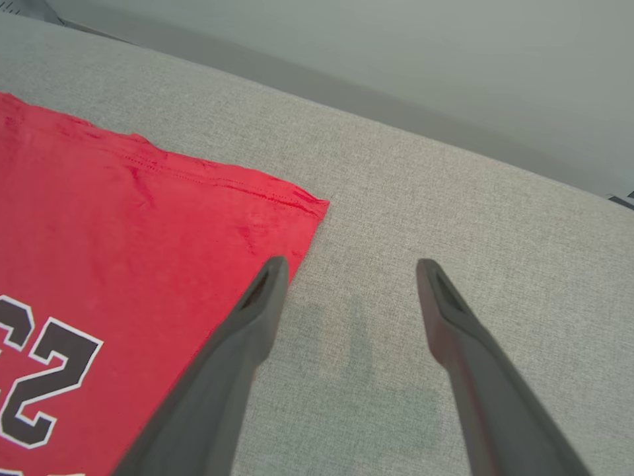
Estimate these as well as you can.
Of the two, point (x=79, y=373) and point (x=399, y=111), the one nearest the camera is point (x=79, y=373).
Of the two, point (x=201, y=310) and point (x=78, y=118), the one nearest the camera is point (x=201, y=310).
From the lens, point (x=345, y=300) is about 24 centimetres away.
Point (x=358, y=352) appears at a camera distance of 23 centimetres.
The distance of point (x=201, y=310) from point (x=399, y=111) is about 41 centimetres.
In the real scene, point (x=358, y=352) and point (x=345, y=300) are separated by 4 centimetres, point to point.
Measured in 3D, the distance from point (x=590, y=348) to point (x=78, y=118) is 45 centimetres.
